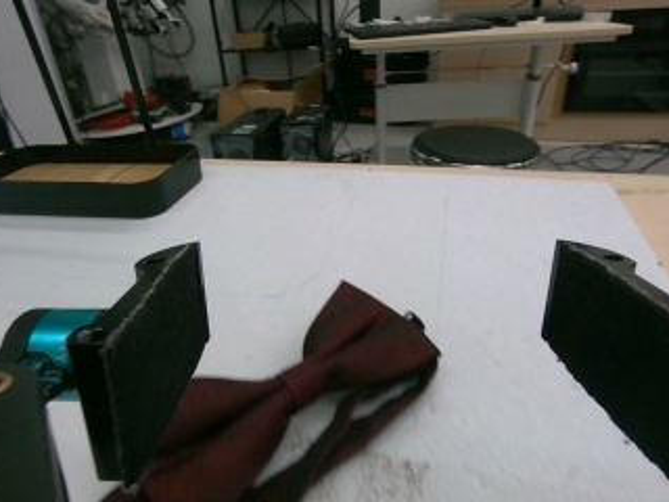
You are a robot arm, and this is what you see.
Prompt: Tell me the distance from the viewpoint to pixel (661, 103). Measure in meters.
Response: 2.199 m

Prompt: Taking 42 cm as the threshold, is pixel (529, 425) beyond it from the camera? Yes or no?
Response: no

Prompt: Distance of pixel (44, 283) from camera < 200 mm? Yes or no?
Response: no

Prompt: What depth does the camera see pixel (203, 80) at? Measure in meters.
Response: 3.346 m

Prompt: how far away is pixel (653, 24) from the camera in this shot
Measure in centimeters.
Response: 205.3 cm

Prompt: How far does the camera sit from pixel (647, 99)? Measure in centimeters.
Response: 220.8 cm

